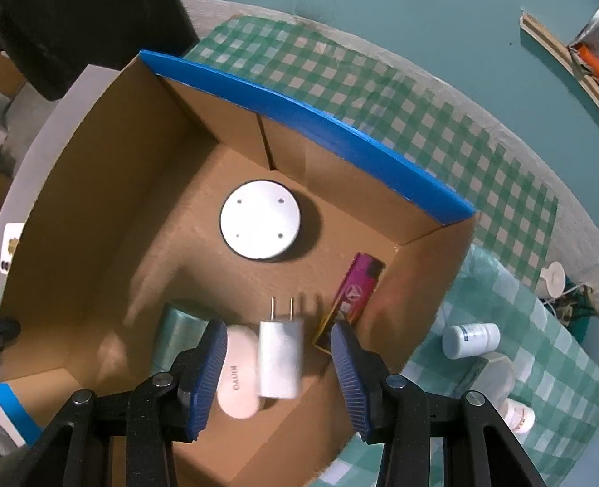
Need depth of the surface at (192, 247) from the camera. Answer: roughly 0.222 m
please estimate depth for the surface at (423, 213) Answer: roughly 0.141 m
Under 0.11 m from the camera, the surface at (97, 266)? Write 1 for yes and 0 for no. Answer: 0
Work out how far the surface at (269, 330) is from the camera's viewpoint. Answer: roughly 0.165 m
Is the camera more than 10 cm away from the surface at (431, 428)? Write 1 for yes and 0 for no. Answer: 0
